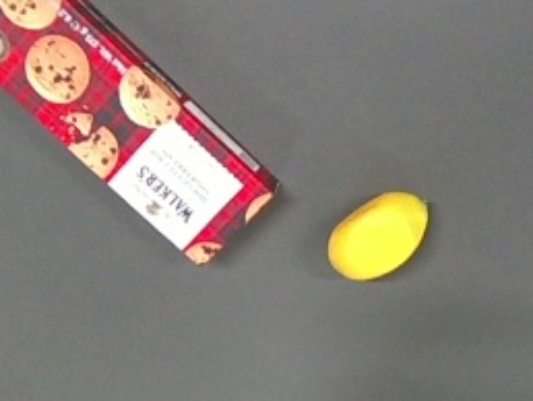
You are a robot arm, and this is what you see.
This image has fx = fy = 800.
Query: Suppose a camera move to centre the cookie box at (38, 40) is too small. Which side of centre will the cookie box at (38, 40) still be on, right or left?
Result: Left.
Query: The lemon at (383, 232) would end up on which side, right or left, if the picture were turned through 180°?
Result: Left.
